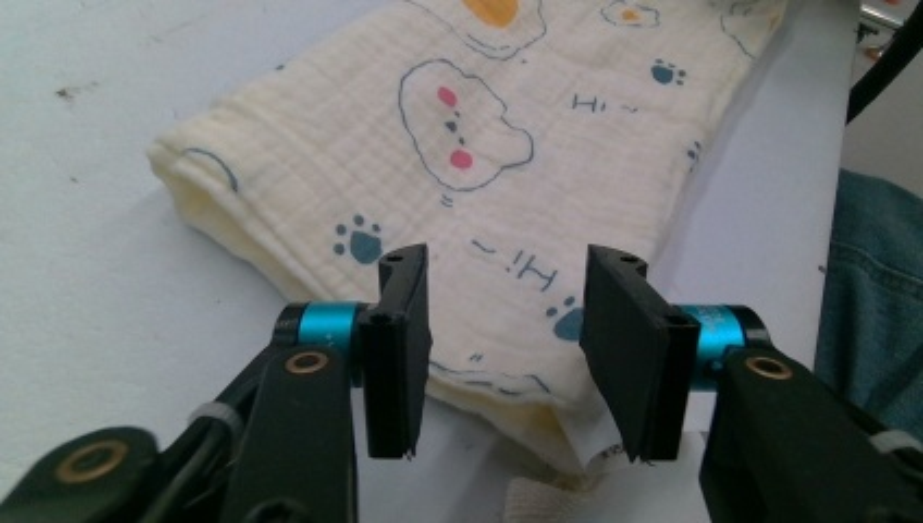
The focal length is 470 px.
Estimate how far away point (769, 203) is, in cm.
18.4
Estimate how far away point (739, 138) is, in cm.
20.4
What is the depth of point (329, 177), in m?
0.142
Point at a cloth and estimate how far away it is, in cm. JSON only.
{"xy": [488, 129], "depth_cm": 18.3}
